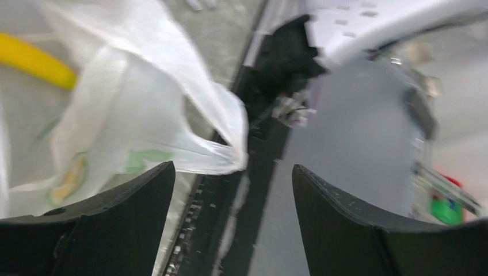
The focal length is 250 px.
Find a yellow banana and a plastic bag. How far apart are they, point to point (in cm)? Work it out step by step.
Yellow banana: pixel (21, 56), depth ≈ 27.4 cm
Plastic bag: pixel (121, 131), depth ≈ 27.8 cm
Offset across the image ≈ 14.0 cm
Depth offset = 27.8 − 27.4 = 0.4 cm
Distance = √(offset across the image² + depth offset²) = √(14.0² + 0.4²) = 14.0 cm
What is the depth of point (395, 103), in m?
0.649
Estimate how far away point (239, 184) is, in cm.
39.3
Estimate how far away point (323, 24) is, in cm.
30.6
